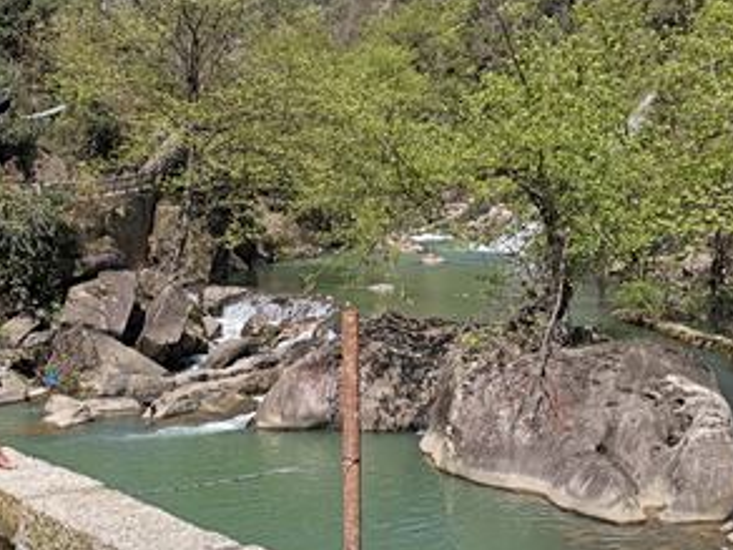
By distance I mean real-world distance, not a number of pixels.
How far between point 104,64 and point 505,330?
18.2m

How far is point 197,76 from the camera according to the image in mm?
32103

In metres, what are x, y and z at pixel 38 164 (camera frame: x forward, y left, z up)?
(33.74, 9.61, 3.26)

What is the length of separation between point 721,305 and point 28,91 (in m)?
26.0

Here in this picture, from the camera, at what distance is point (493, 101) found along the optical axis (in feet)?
58.9

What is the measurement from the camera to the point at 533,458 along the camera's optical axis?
48.0 feet

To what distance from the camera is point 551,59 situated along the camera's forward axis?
18.2 meters

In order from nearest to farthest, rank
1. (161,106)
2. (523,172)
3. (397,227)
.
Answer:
(523,172) < (397,227) < (161,106)

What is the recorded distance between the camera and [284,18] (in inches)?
1469

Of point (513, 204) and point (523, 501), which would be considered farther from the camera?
point (513, 204)

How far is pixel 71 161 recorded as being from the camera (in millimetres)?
33751

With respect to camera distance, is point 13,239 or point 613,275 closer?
point 613,275

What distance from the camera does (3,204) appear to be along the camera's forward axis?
1048 inches

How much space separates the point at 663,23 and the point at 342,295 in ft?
36.0

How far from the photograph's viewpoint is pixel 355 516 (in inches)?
333

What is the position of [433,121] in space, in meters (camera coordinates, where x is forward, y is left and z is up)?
(19.97, -1.17, 2.69)

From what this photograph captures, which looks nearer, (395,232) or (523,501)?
(523,501)

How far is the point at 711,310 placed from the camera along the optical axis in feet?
74.9

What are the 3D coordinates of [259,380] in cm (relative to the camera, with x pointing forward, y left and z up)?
(2069, 191, -189)

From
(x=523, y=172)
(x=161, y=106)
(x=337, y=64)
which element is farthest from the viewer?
(x=337, y=64)

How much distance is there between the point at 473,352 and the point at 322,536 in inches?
208

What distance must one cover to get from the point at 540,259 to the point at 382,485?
498 centimetres

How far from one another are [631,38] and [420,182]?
638 centimetres
